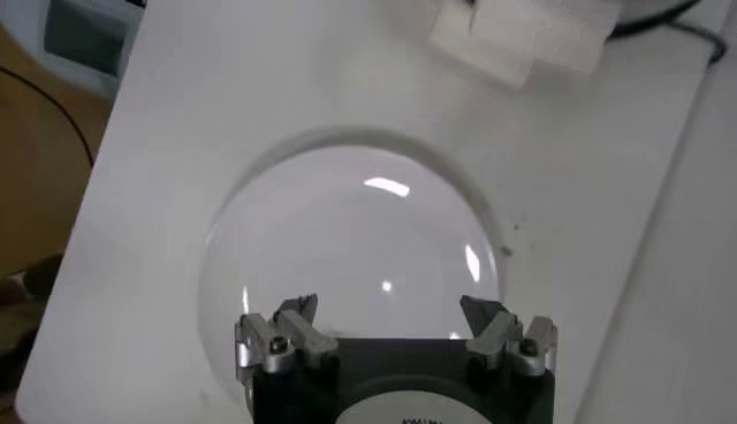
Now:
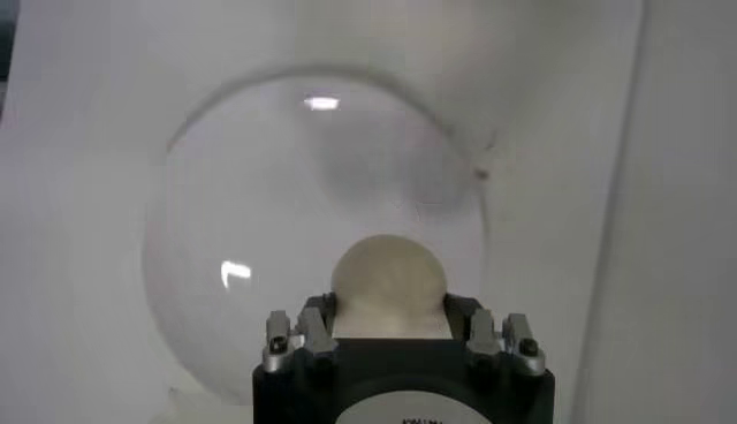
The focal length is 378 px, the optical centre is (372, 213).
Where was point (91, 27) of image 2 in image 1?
[187, 96]
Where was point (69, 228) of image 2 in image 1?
[139, 256]
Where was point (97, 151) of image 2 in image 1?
[172, 197]
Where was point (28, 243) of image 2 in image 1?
[105, 262]
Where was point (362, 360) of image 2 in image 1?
on the gripper
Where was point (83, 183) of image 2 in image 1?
[156, 221]
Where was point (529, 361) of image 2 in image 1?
on the gripper
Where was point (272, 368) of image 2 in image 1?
on the gripper
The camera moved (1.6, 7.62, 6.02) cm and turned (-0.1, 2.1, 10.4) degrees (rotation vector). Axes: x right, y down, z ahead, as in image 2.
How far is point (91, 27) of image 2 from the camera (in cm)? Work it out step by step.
Same point in image 1: (187, 96)
Lens distortion: small
Without the rotation = (187, 96) rotated by (0.1, -2.1, -10.4) degrees = (151, 130)
Shift in y = 130 - 27 = 103 px
Pixels from centre = 130 - 213 = -83 px
Depth = (focal length × move down - pixels from centre × move ahead) / shift = (378 × 7.62 - (-83) × 6.02) / 103 = (2880.36 - (-499.66)) / 103 = 3380.02 / 103 = 32.8 cm
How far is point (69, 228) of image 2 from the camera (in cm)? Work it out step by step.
Same point in image 1: (139, 256)
Lens distortion: small
Without the rotation = (139, 256) rotated by (0.1, -2.1, -10.4) degrees = (132, 300)
Shift in y = 300 - 228 = 72 px
Pixels from centre = 300 - 213 = 87 px
Depth = (focal length × move down - pixels from centre × move ahead) / shift = (378 × 7.62 - 87 × 6.02) / 72 = (2880.36 - 523.74) / 72 = 2356.62 / 72 = 32.7 cm
